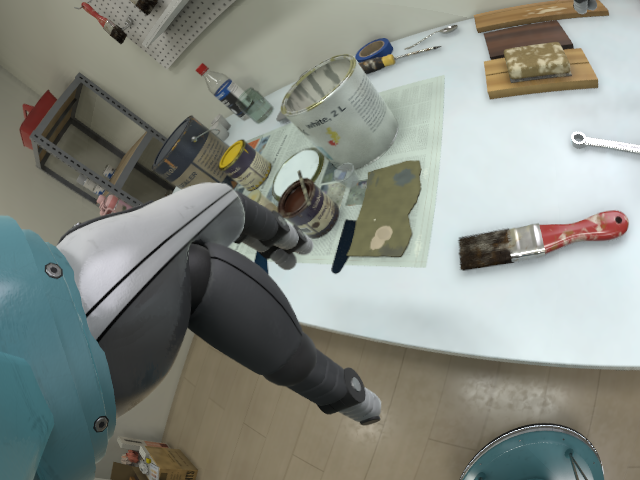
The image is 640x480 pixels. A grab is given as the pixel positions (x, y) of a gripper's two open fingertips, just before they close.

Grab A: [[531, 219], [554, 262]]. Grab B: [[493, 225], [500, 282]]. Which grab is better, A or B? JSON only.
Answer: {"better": "A", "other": "off_balance"}

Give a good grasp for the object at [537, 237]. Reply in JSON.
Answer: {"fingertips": [[539, 217], [550, 265]]}

